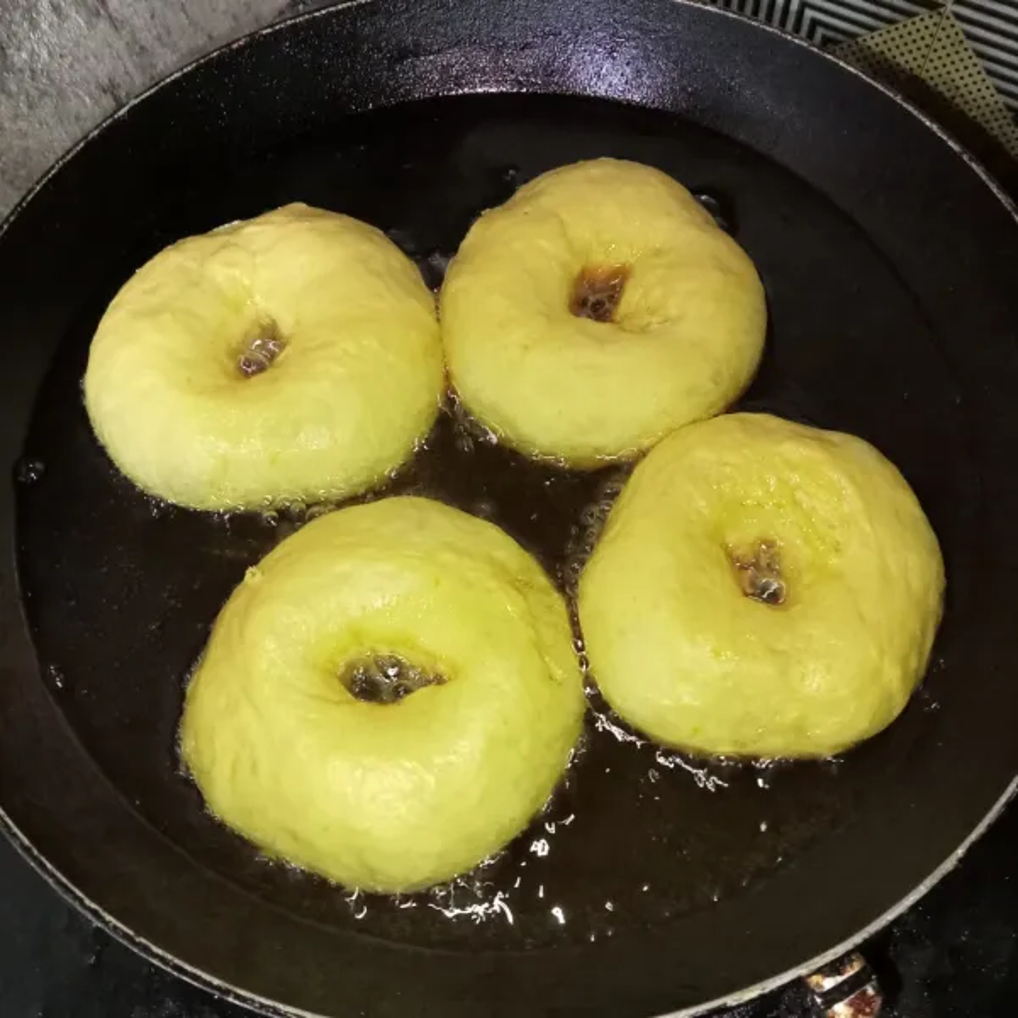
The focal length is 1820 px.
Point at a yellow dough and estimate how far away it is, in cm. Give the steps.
Pixel: (399, 749)
Opposite edges: (223, 820), (545, 576)
Size in pixels = sqrt((545 - 223)^2 + (820 - 576)^2) = 404 px
Real size: about 10.0 cm
Distance = focal length * real size / size in pixels = 1820 * 10.0 / 404 = 45.0 cm
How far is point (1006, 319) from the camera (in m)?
0.504
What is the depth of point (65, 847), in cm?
44.5
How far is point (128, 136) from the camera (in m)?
0.533
